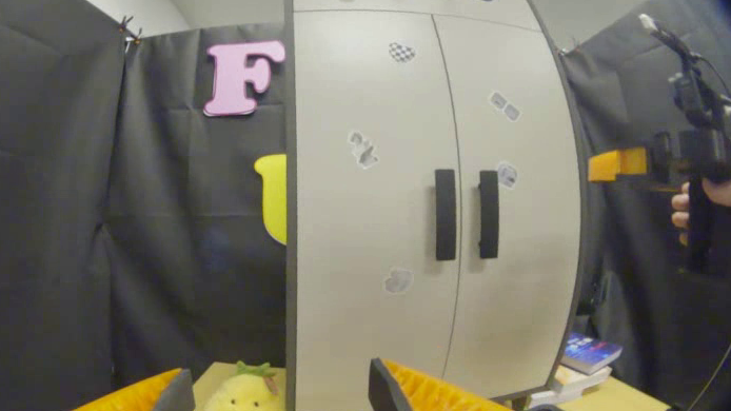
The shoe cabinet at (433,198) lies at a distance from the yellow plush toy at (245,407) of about fifty-eight centimetres.
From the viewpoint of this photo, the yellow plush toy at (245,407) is fifty-four centimetres away.
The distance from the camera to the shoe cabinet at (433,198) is fifty-three centimetres.
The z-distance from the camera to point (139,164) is ninety-one centimetres.
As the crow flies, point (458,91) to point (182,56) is one hundred centimetres.
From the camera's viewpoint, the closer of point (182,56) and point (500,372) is point (500,372).
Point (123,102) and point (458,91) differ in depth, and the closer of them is point (458,91).
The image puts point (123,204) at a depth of eighty-eight centimetres.
